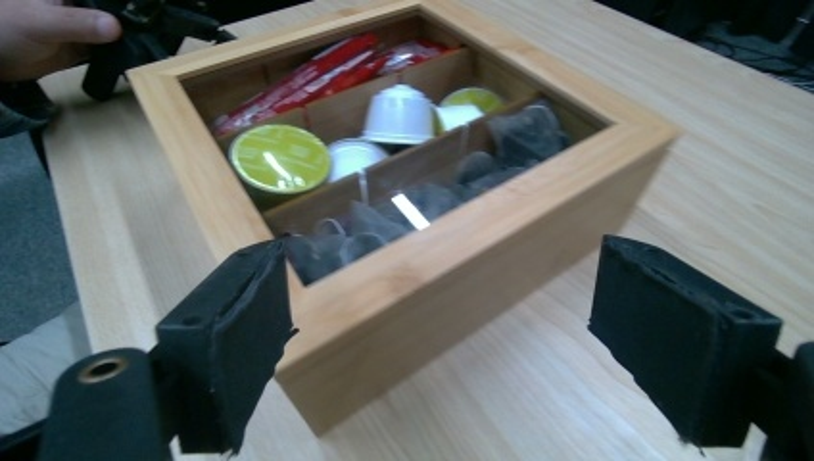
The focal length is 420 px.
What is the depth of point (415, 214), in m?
0.225
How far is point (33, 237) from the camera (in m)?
1.133
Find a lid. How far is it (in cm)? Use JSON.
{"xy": [279, 154], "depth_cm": 22.9}
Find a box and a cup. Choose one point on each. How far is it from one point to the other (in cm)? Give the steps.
Box: at (383, 314), depth ≈ 15.6 cm
Cup: at (400, 110), depth ≈ 25.5 cm
Offset across the image ≈ 10.5 cm
Depth offset = 25.5 − 15.6 = 9.9 cm
Total distance = √(offset across the image² + depth offset²) = √(10.5² + 9.9²) = 14.4 cm
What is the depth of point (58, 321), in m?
0.329
